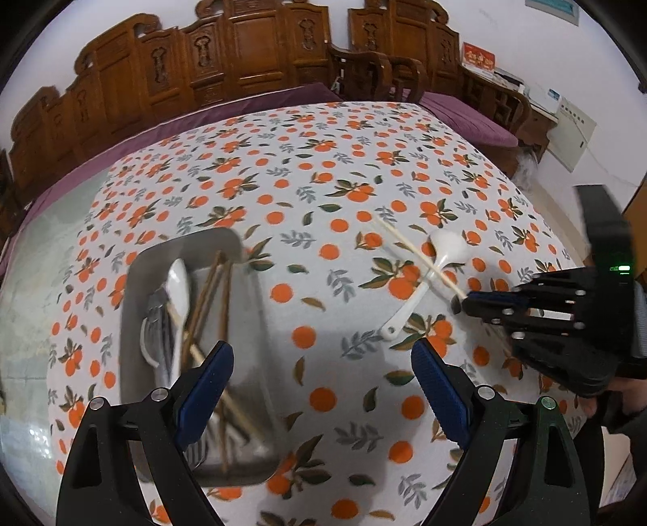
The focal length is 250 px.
<question>Report the depth value at the white spoon located at (441,251). (Unit: centimeters) A rough figure will do.</question>
<answer>26 cm</answer>
<question>What's the distance from my viewpoint to the chopstick located at (413,249)? (Unit: centimeters) A rough figure will do.</question>
<answer>26 cm</answer>
<question>depth from camera for the grey metal tray located at (251,324)
(Unit: centimeters) A rough figure will do.</question>
<answer>22 cm</answer>
<question>Check whether the distance from the camera to the orange-print cloth located at (324,182) is below 20 cm.</question>
<answer>No</answer>
<question>For the log: distance between the white spoon located at (441,251) and the chopstick located at (413,249)? (Unit: centimeters) A rough figure will do.</question>
<answer>3 cm</answer>
<question>How far back from the lens is the spot at (410,272)? (Unit: centimeters) A rough figure will do.</question>
<answer>25 cm</answer>
<question>which one is more distant the spot at (142,106) or the spot at (116,233)</question>
<answer>The spot at (142,106)</answer>
